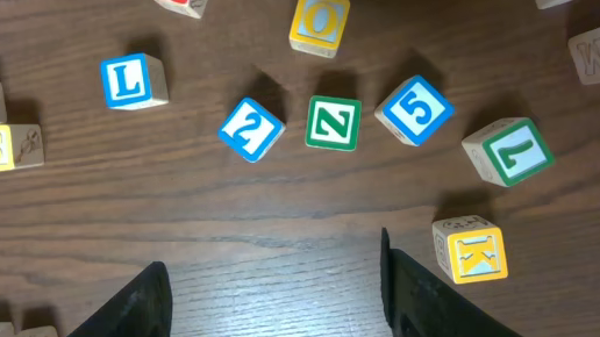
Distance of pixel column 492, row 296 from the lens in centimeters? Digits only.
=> 26.2
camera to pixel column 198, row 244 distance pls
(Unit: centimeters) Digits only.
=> 26.5
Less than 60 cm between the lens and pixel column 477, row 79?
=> yes
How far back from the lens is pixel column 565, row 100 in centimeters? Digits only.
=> 24.8
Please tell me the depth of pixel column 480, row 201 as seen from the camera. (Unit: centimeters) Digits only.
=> 25.6
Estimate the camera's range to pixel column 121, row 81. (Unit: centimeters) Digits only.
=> 22.4
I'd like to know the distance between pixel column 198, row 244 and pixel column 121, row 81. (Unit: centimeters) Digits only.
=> 12.2
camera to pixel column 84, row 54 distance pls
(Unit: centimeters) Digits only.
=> 25.3
